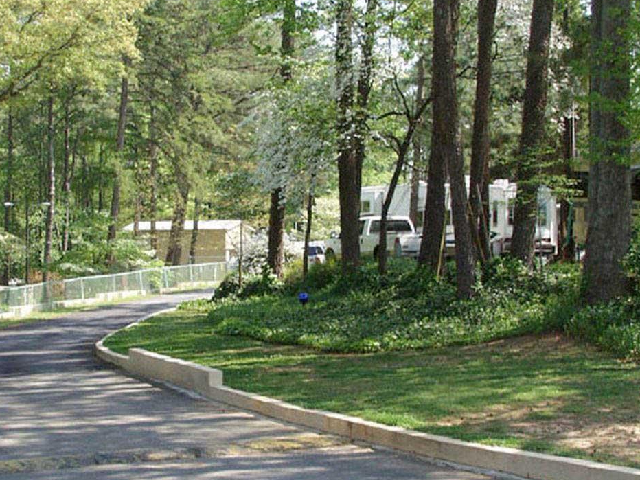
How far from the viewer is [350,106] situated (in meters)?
22.0

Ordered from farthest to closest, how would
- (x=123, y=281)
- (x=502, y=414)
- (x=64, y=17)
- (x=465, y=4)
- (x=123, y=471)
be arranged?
(x=123, y=281) → (x=64, y=17) → (x=465, y=4) → (x=502, y=414) → (x=123, y=471)

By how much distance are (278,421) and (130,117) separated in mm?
44217

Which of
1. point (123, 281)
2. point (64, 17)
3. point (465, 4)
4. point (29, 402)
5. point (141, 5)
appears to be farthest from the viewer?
point (123, 281)

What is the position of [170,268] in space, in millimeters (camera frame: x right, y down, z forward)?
(-8283, 1599, 51651)

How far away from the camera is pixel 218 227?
7130 centimetres

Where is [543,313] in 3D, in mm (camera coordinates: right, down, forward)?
(3554, 1168, 14823)

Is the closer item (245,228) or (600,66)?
(600,66)

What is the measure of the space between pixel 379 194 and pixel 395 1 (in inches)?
826

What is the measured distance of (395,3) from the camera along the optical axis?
22995 millimetres

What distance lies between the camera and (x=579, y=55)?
23.1 metres

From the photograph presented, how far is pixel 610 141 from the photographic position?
13.7 meters

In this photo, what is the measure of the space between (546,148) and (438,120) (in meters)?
2.23

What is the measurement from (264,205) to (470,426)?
3023cm

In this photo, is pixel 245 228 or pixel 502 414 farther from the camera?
pixel 245 228

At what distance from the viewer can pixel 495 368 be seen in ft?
40.1

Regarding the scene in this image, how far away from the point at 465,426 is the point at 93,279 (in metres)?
35.1

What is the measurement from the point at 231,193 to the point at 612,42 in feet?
72.9

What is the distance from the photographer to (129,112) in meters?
52.3

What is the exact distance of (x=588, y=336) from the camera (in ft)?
43.4

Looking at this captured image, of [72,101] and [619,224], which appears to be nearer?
[619,224]

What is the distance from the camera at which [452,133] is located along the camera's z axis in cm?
1726

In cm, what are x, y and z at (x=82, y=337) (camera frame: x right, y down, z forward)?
(-644, 265, 2528)
